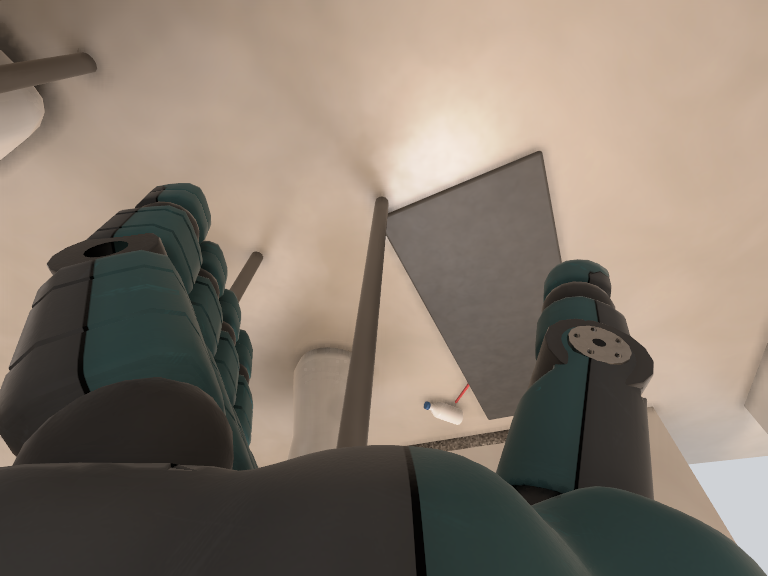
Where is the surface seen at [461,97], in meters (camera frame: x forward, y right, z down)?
(0.696, 0.163, -0.401)

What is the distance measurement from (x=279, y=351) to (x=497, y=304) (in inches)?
32.88

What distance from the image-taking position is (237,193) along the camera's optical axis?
2.842ft

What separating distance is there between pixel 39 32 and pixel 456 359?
53.95 inches

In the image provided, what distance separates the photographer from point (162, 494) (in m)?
0.035

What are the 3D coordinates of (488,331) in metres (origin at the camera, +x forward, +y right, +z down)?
(1.136, 0.359, 0.150)

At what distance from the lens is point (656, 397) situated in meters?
1.371

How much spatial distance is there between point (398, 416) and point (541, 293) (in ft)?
3.038

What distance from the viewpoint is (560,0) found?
0.589 metres

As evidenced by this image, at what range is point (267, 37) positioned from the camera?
64.6 cm

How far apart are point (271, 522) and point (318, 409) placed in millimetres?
1171

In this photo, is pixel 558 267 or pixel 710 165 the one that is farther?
pixel 710 165

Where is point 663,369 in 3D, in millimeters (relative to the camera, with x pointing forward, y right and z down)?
(1249, 1058, 308)

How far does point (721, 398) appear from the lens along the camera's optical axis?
135.2 cm

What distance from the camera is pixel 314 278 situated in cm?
104.4

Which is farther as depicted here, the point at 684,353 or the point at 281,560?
the point at 684,353

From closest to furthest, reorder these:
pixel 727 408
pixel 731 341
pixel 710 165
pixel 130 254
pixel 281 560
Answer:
1. pixel 281 560
2. pixel 130 254
3. pixel 710 165
4. pixel 731 341
5. pixel 727 408

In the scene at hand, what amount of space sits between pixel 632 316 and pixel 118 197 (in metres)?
1.578

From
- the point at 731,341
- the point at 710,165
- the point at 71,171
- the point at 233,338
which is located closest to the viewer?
the point at 233,338

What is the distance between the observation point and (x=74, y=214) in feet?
3.067

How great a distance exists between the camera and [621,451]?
79 mm

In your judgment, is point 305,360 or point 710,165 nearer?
point 710,165

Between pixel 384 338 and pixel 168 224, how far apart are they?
3.713 ft
